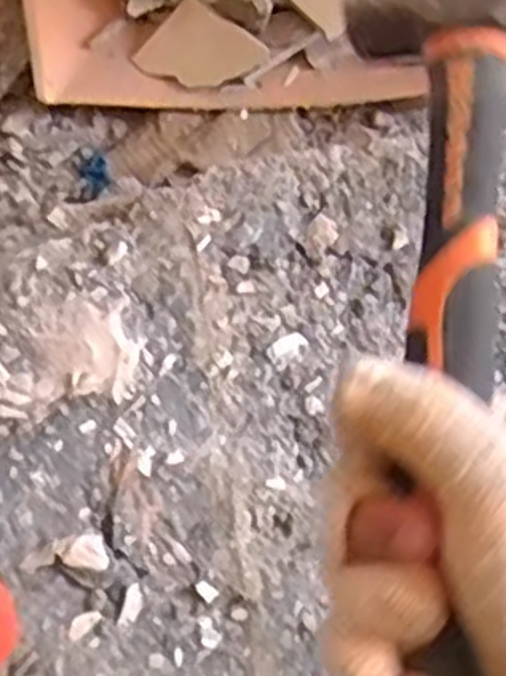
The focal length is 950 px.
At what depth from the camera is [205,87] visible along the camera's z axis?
702 mm

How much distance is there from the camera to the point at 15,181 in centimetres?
71.9

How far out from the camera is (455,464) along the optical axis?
11.83 inches

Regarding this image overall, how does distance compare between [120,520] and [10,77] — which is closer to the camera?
[120,520]

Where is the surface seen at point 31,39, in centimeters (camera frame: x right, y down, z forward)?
(-16.4, -22.1, 70.5)

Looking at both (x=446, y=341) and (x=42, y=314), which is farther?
(x=42, y=314)

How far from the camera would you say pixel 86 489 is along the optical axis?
1.839ft

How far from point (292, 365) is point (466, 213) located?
241 mm

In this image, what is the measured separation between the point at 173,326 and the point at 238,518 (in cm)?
11.6

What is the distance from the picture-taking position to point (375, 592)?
0.315 meters

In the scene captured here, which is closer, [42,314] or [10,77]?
[42,314]

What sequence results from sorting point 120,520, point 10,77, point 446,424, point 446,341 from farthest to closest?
point 10,77, point 120,520, point 446,341, point 446,424

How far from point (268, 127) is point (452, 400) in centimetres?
42.5

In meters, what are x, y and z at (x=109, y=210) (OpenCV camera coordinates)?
(-0.092, -0.083, 0.625)

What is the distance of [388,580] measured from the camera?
31.4 centimetres

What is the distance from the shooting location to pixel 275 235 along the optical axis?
0.588 metres

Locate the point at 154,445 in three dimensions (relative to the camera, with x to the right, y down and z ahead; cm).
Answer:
(-5.4, 5.8, 56.3)

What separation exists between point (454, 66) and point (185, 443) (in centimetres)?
29.2

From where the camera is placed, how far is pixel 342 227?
0.587 meters

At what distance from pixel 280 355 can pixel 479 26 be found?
0.882 ft

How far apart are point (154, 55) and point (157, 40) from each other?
1.1 cm

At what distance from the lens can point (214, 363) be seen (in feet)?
1.877

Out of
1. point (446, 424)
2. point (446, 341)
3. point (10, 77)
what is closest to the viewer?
point (446, 424)
